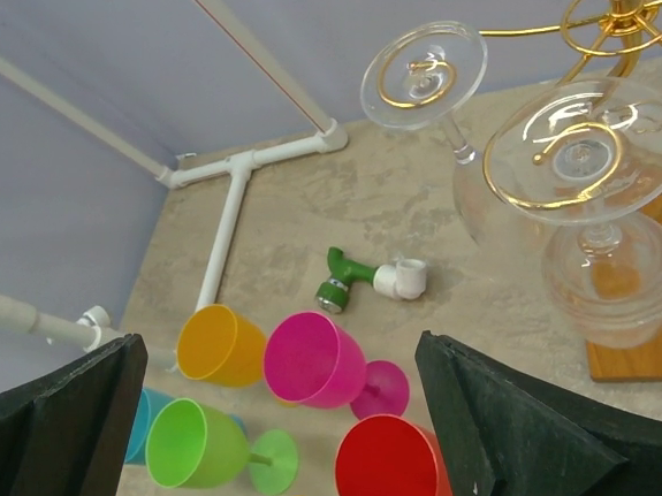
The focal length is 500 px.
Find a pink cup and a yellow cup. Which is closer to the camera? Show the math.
Pink cup: at (302, 356), depth ≈ 50.4 cm
Yellow cup: at (213, 323), depth ≈ 56.4 cm
Compare the depths: 50.4 < 56.4
Closer to the camera: pink cup
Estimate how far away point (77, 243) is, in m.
0.889
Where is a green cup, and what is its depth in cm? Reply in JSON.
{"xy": [187, 421], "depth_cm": 51.8}
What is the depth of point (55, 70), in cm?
85.6
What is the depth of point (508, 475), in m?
0.090
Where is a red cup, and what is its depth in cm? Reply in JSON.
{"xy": [389, 467], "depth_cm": 39.8}
